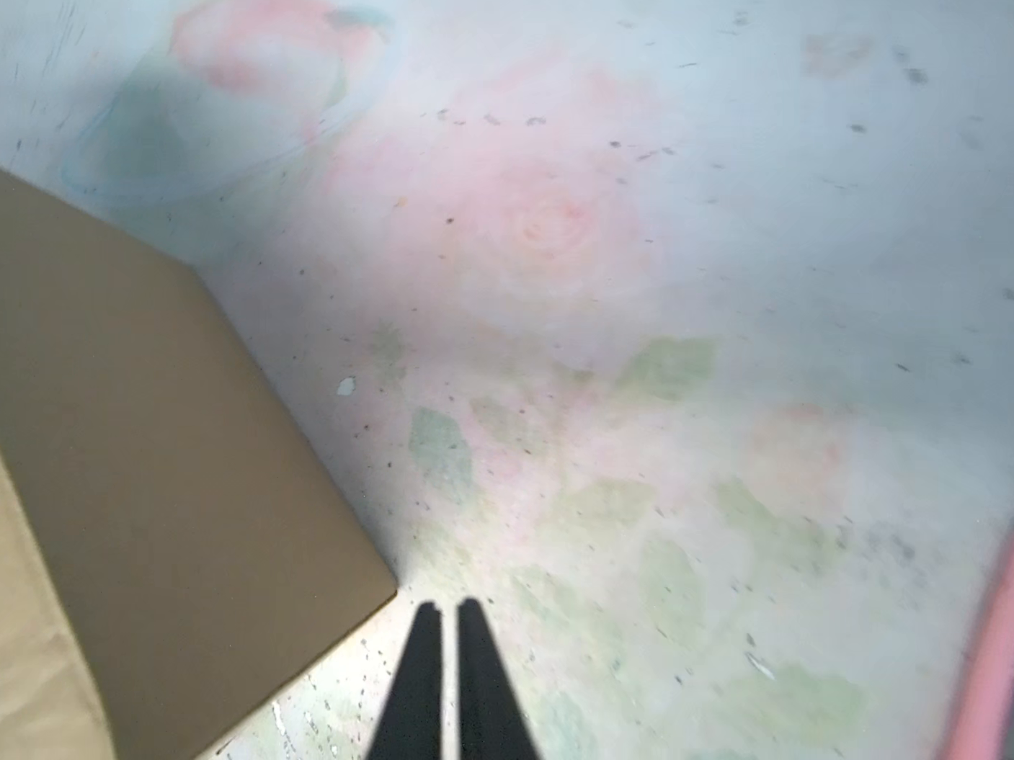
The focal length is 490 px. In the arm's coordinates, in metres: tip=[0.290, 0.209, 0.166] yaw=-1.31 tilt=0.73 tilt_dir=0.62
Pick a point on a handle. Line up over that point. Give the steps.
Handle: at (995, 671)
Where the gripper would land: (531, 522)
Offset right in the image ≈ 0.177 m
Offset up in the image ≈ -0.047 m
Image right, in the arm's axes = (cos(yaw), sin(yaw)) = (cos(-1.31), sin(-1.31)) = (0.258, -0.966)
Image up, in the arm's axes = (-sin(yaw), cos(yaw)) = (0.966, 0.258)
Move = offset right · image right + offset up · image up = 0.177 · (0.258, -0.966) + (-0.047) · (0.966, 0.258) = (0.000, -0.183) m
New position = tip + move = (0.290, 0.209) + (0.000, -0.183) = (0.290, 0.026) m
Length of the move = √(0.000² + (-0.183)²) = 0.183 m
Already lined up (within 0.02 m)? 0.183 ≥ 0.02, so no
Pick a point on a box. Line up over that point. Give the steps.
Box: at (63, 545)
Where the gripper would land: (531, 522)
Offset right in the image ≈ -0.091 m
Offset up in the image ≈ 0.011 m (as if seen from straight overhead; perspective puts the point's pixel below the landing spot)
Image right, in the arm's axes = (cos(yaw), sin(yaw)) = (cos(-1.31), sin(-1.31)) = (0.258, -0.966)
Image up, in the arm's axes = (-sin(yaw), cos(yaw)) = (0.966, 0.258)
Move = offset right · image right + offset up · image up = -0.091 · (0.258, -0.966) + 0.011 · (0.966, 0.258) = (-0.013, 0.091) m
New position = tip + move = (0.290, 0.209) + (-0.013, 0.091) = (0.277, 0.300) m
Length of the move = √((-0.013)² + 0.091²) = 0.092 m
Already lined up (within 0.02 m)? 0.092 ≥ 0.02, so no
